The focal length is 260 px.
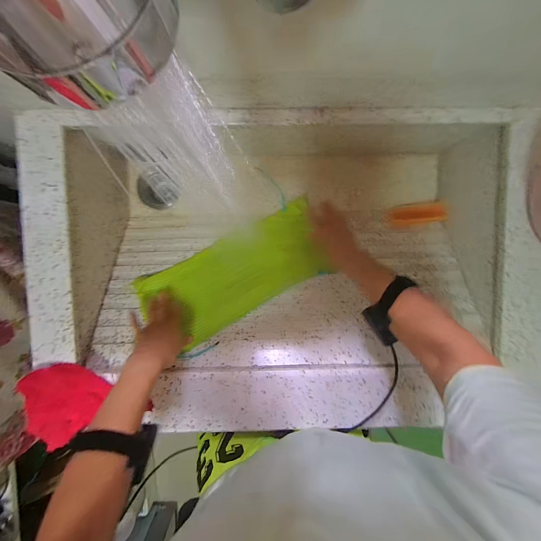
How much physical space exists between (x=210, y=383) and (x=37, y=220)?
1.330 ft

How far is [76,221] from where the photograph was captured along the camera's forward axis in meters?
0.47

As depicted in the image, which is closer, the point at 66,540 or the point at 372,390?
the point at 66,540

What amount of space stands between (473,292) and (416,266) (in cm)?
11.4

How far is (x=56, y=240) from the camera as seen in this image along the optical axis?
0.44 meters

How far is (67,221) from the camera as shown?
0.44 meters

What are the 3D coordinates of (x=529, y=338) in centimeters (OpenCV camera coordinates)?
(46.4, 12.3, 46.5)

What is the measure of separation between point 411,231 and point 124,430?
2.150ft

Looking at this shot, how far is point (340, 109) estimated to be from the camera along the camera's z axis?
42.9 centimetres

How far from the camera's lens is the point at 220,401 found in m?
0.46

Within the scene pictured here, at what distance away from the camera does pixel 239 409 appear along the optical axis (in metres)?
0.46

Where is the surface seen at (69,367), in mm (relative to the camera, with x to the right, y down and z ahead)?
(-359, 172, 456)

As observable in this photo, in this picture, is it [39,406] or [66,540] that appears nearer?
[66,540]

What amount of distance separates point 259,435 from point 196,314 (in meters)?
0.28

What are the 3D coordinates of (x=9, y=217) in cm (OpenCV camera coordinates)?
(-52.8, -10.8, 51.3)

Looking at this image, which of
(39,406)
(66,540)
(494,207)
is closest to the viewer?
(66,540)

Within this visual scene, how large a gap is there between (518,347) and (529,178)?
0.976 ft

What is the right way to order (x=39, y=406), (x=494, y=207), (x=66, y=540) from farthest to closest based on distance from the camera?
(x=494, y=207) > (x=39, y=406) > (x=66, y=540)

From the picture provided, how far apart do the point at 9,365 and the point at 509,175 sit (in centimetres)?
102.4

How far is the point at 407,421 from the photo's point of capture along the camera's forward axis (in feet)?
1.55

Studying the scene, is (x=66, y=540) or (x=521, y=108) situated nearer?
(x=66, y=540)

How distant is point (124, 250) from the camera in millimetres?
604

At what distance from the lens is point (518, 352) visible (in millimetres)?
467
